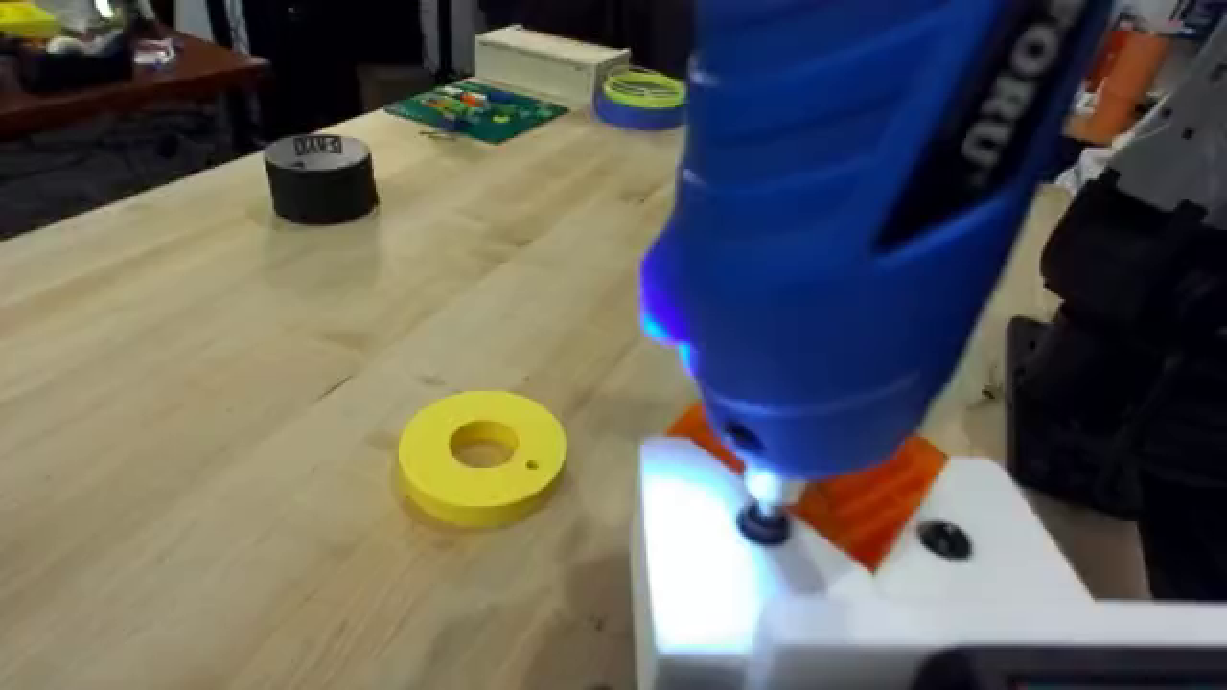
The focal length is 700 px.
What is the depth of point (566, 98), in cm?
90.2
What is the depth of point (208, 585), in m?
0.304
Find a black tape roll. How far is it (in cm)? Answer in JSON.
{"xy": [321, 177], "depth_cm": 55.7}
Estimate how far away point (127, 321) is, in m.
0.450
